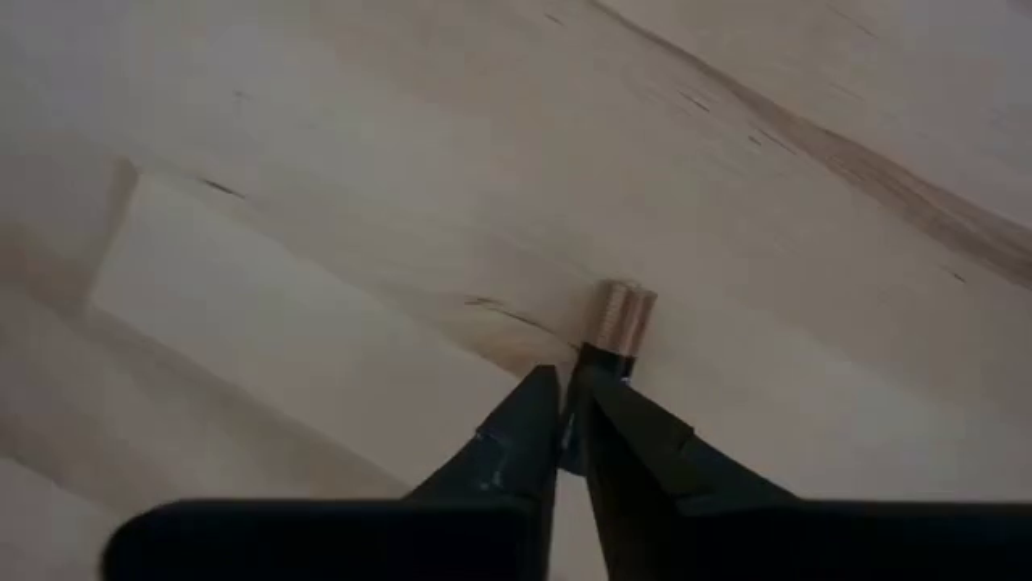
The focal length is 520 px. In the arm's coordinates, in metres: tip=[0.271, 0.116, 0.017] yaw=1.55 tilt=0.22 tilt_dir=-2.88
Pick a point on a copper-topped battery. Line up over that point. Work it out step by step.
Copper-topped battery: pixel (621, 312)
Going straight down, the gripper lands at: (567, 348)
Error right in the image ≈ 0.014 m
Error up in the image ≈ 0.011 m
Image right, in the arm's axes = (cos(yaw), sin(yaw)) = (cos(1.55), sin(1.55)) = (0.021, 1.000)
Image up, in the arm's axes = (-sin(yaw), cos(yaw)) = (-1.000, 0.021)
Move = error right × image right + error up × image up = 0.014 × (0.021, 1.000) + 0.011 × (-1.000, 0.021) = (-0.011, 0.014) m
New position = tip + move = (0.271, 0.116) + (-0.011, 0.014) = (0.260, 0.130) m
Length of the move = √((-0.011)² + 0.014²) = 0.018 m
Lined up already (within 0.02 m)? 0.018 < 0.02, so yes
